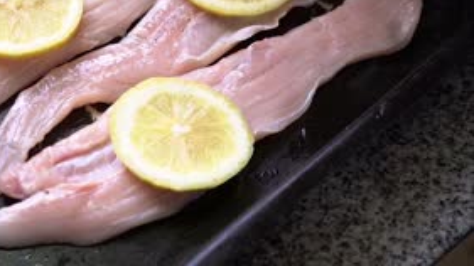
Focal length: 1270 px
### Find the distance between the spot at <127, 46> and the lemon slice seen at <179, 133>. Tell me briefly.
Estimated: 69 mm.

### Between the spot at <24, 68> and the spot at <100, 49>, what's the distance? Tell me briefly.
Just about 36 mm.

### What's the camera's distance to the lemon slice seen at <179, 133>? Tell me briefly.
495 mm.

### i need the depth for the spot at <100, 49>
Answer in a sentence.
It's 551 mm away.

### Estimate how far from the lens the spot at <24, 68> is. Answer in a sentence.
I'd estimate 538 mm.

### How far does the spot at <127, 46> lie from the point of view of this shot? Tell me briefly.
About 552 mm from the camera.

### How far does the camera sit from the spot at <380, 21>? Answer in a sentence.
It's 565 mm away.

